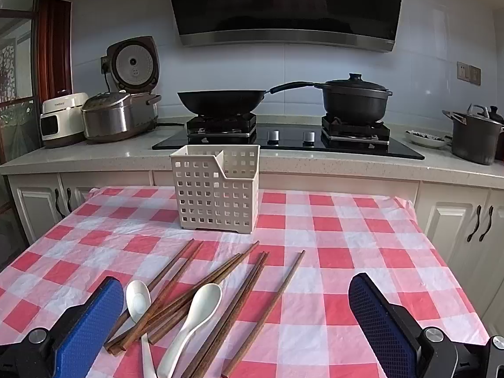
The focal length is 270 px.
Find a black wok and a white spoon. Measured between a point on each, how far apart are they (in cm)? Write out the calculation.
Black wok: pixel (212, 102), depth ≈ 80.9 cm
White spoon: pixel (207, 298), depth ≈ 32.8 cm
Gap in the image plane ≈ 43.9 cm
Depth gap = 80.9 − 32.8 = 48.1 cm
Straight-line distance = √(gap in the image plane² + depth gap²) = √(43.9² + 48.1²) = 65.1 cm
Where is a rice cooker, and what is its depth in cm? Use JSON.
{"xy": [61, 114], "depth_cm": 92.4}
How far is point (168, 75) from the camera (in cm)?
115.4
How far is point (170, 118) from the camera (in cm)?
123.1
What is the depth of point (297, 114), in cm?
114.5
